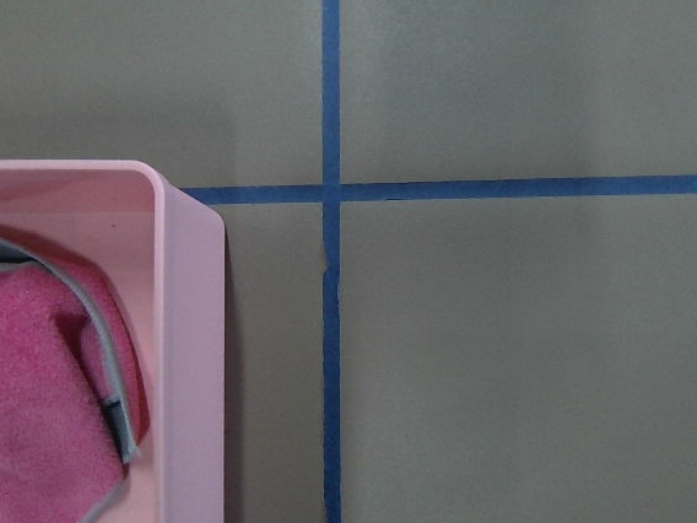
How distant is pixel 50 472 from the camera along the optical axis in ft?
1.079

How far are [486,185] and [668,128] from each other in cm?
10.4

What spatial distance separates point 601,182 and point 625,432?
0.464 ft

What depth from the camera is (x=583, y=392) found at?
0.318 m

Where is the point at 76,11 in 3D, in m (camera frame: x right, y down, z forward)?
(-0.168, -0.154, 0.354)

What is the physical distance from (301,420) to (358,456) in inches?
1.56

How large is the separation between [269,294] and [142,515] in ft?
0.515

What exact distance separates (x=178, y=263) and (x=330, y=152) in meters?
0.122

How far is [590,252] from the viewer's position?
318 mm

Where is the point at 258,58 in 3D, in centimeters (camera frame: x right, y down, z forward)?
(-5.4, -12.1, 34.1)

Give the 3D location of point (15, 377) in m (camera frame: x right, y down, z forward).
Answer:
(-0.183, 0.064, 0.313)

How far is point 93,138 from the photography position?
352 mm

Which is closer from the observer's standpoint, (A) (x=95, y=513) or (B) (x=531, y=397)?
(B) (x=531, y=397)

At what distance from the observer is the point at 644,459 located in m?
0.313

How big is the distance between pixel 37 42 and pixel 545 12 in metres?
0.308

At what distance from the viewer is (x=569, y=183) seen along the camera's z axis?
320mm

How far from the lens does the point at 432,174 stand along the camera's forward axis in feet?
1.078

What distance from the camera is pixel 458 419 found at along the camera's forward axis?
325 mm

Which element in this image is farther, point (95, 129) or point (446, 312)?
point (95, 129)

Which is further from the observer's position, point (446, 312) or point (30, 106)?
point (30, 106)

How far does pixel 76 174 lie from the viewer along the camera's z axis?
0.254 meters
